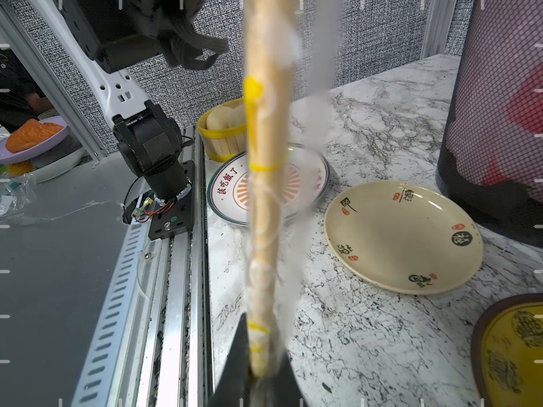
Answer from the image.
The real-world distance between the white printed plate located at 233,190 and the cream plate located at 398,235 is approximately 25.5 centimeters.
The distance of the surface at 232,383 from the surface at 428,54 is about 93.2 centimeters.
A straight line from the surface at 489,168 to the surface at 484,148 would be 2.1 centimeters long.
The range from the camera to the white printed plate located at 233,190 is 40.0 centimeters.
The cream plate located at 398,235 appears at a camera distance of 27.9 centimeters.
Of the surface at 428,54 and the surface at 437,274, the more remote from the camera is the surface at 428,54.
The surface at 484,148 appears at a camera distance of 23.9 centimeters.
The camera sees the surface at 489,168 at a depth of 24.5 centimeters.
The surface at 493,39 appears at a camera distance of 20.2 centimeters.
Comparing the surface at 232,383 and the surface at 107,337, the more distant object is the surface at 107,337.
